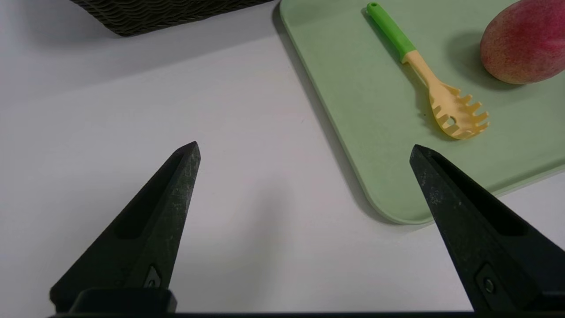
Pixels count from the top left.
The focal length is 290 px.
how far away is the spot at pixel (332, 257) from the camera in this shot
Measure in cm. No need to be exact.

21 cm

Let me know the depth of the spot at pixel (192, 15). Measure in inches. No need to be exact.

12 in

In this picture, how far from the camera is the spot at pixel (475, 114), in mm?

259 mm

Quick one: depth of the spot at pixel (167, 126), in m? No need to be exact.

0.25 m

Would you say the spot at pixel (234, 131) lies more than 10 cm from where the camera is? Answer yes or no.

Yes

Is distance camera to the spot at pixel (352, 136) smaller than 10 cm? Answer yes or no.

No

